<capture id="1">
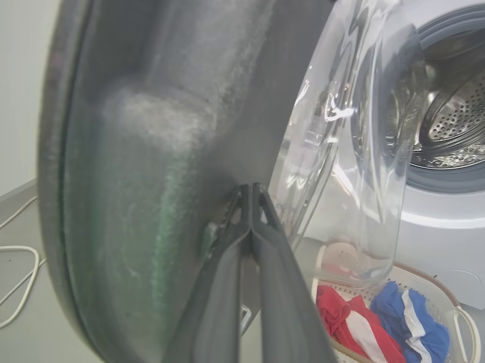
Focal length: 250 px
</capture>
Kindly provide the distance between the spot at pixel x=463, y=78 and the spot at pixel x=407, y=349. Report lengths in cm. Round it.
74 cm
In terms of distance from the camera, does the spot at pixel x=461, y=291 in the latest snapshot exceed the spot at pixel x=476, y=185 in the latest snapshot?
Yes
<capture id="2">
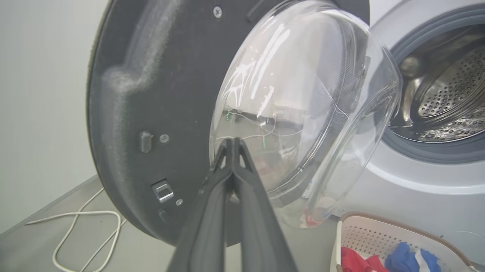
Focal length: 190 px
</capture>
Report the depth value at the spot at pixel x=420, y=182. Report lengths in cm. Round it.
47 cm
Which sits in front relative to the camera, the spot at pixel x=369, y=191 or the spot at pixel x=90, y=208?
The spot at pixel x=369, y=191
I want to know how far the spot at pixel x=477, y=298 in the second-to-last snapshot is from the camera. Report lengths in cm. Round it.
57 cm
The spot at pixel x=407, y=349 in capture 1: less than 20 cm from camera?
No
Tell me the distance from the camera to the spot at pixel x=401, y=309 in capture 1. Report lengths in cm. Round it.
50 cm
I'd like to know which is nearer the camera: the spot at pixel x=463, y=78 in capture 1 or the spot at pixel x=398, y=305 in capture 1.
The spot at pixel x=398, y=305 in capture 1
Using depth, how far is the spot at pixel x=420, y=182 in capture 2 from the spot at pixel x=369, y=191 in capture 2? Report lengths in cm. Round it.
12 cm
